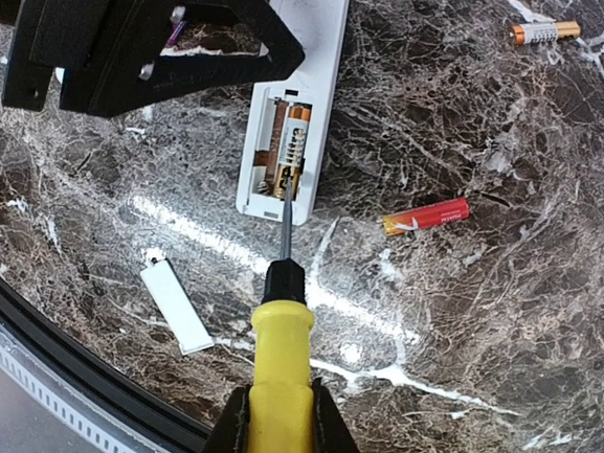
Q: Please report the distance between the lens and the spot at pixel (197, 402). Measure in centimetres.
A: 22.8 centimetres
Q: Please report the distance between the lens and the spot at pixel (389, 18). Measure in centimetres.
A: 15.6 centimetres
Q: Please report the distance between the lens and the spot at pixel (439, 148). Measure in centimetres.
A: 16.6 centimetres
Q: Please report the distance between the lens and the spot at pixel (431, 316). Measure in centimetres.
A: 18.6 centimetres
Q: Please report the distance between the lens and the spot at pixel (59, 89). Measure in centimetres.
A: 19.4 centimetres
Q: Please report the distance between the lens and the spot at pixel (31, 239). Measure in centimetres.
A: 22.6 centimetres
